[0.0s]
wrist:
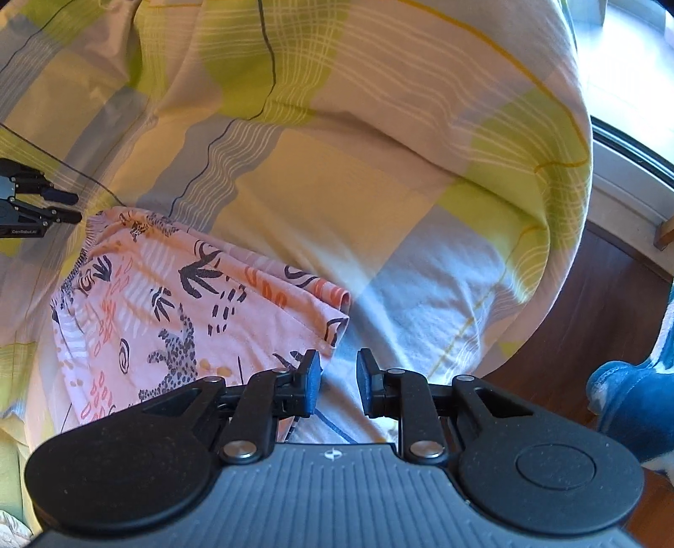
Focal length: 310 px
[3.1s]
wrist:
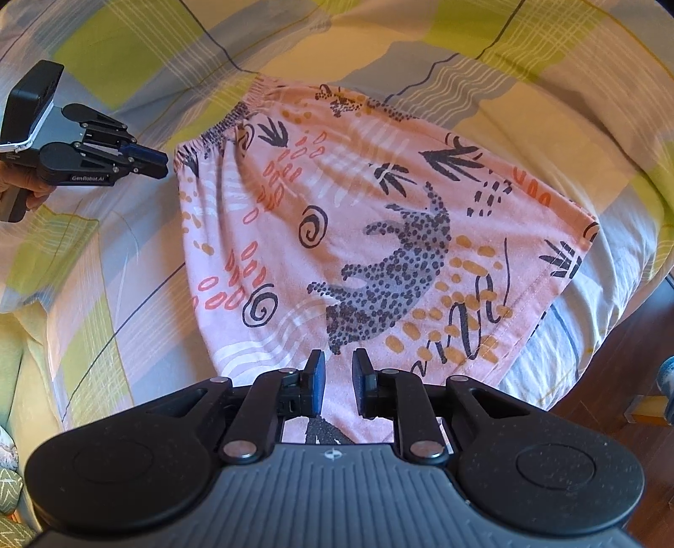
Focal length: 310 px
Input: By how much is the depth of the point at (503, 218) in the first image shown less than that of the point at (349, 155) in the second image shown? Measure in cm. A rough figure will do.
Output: 6
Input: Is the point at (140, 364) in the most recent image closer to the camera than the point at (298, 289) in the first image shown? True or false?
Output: false
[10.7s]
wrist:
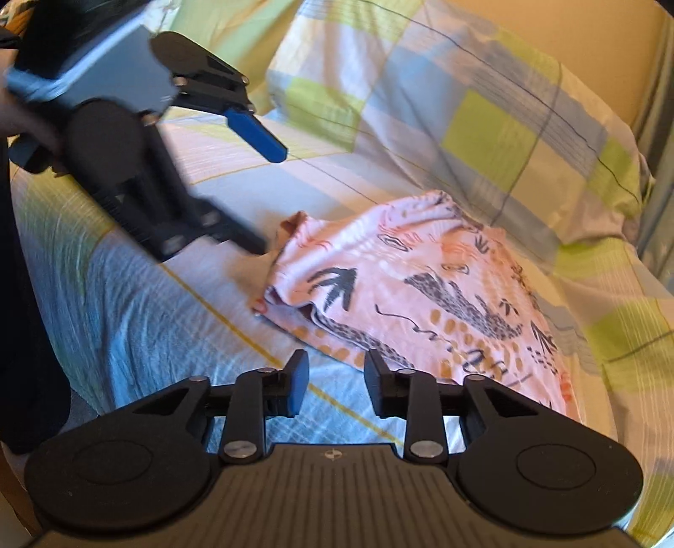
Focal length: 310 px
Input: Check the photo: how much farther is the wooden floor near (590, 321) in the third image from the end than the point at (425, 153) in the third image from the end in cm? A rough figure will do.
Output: 25
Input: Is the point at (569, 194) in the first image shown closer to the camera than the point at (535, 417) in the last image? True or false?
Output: false
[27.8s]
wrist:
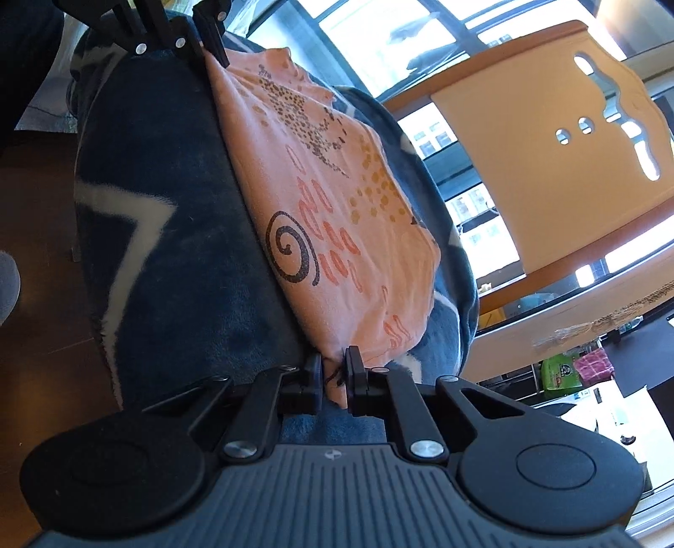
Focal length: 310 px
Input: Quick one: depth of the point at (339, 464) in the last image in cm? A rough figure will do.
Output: 5
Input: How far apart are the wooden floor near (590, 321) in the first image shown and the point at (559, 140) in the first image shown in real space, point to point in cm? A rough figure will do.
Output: 49
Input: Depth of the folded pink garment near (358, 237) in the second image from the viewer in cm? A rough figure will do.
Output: 22
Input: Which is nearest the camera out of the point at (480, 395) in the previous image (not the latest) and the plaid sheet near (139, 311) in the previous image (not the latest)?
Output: point at (480, 395) in the previous image (not the latest)
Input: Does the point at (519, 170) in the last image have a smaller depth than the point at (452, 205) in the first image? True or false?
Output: false
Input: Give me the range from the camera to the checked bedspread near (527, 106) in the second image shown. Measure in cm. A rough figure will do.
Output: 21
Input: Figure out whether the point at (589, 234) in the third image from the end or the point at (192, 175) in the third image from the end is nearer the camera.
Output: point at (589, 234) in the third image from the end
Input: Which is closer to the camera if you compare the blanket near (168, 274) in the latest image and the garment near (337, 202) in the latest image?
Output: blanket
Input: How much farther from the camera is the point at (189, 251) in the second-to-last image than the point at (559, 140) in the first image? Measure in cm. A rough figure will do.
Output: 6
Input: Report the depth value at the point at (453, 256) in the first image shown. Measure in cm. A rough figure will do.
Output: 19
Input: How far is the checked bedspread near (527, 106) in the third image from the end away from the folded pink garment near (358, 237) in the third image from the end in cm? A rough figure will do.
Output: 20
